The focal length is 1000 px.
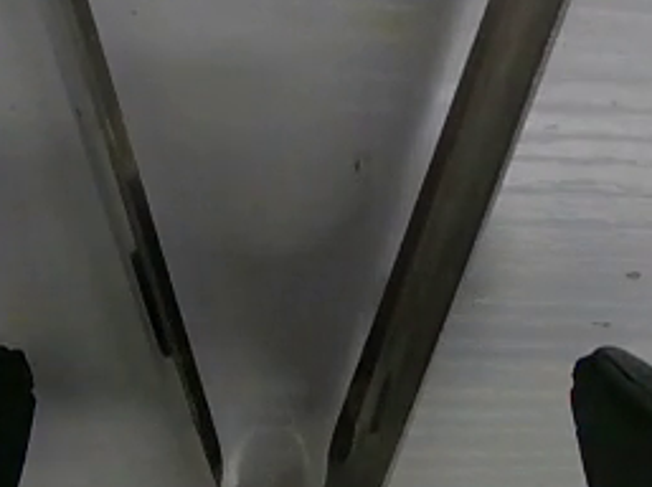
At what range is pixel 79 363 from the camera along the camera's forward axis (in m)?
0.155

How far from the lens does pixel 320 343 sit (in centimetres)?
16.2

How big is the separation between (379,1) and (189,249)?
0.046 meters

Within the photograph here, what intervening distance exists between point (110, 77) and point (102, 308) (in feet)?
0.118

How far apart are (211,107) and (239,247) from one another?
0.074 ft

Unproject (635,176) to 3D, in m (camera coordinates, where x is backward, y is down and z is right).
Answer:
(-0.161, -0.011, 0.050)

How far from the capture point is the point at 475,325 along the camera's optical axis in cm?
16.7

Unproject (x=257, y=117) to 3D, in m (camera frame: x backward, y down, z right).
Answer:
(-0.144, -0.018, -0.010)

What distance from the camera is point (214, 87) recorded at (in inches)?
5.56

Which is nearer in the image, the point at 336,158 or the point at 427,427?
the point at 336,158

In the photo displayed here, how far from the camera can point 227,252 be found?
0.152 metres

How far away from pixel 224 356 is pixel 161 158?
0.035 m

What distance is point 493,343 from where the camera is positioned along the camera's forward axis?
0.169 m

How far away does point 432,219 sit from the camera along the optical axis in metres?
0.152

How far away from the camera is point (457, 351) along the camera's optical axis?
0.552ft

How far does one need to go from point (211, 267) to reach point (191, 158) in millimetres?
18

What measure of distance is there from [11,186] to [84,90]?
1.8 centimetres

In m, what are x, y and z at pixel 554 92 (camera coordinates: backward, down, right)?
(-0.152, -0.023, 0.035)

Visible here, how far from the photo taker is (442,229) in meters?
0.153

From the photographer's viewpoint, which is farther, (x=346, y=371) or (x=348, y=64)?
(x=346, y=371)
